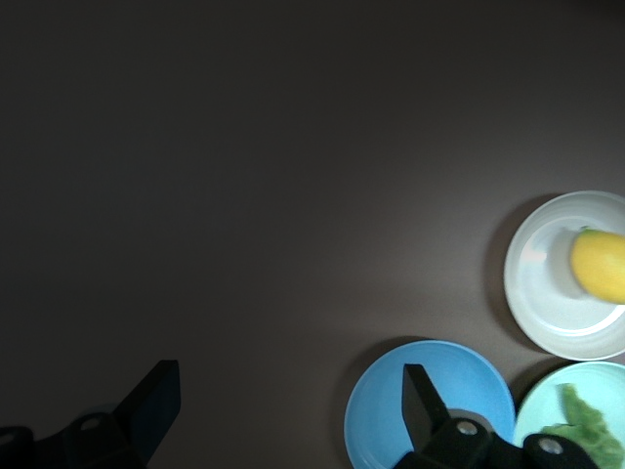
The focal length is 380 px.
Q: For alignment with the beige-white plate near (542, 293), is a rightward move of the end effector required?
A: yes
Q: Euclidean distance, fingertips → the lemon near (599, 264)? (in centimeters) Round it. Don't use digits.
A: forty-one centimetres
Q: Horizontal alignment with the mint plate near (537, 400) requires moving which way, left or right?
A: right
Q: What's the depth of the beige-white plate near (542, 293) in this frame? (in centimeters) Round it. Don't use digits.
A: forty-five centimetres
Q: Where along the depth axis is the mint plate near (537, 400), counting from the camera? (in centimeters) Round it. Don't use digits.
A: forty-four centimetres
